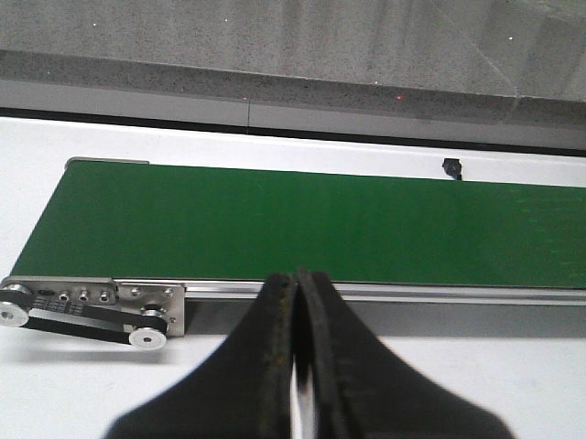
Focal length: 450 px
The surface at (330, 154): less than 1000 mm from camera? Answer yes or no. yes
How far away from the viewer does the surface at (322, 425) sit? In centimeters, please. 6.7 cm
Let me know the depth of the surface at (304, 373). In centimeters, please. 10.4 cm
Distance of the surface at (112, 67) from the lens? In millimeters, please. 579 mm
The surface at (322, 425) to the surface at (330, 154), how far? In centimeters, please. 57.8 cm
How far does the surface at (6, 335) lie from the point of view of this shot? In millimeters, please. 370 mm
